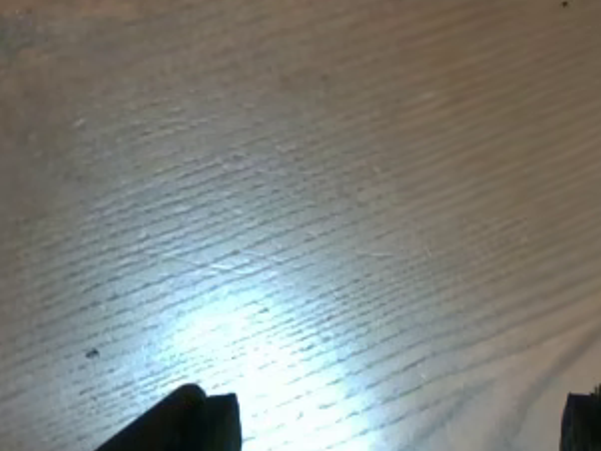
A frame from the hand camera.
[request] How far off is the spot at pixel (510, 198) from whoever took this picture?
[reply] 249mm
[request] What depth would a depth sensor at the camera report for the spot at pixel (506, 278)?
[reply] 260mm
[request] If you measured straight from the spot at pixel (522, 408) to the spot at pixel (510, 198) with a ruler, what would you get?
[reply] 99mm
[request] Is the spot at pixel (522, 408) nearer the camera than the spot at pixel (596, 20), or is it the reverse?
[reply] The spot at pixel (596, 20)
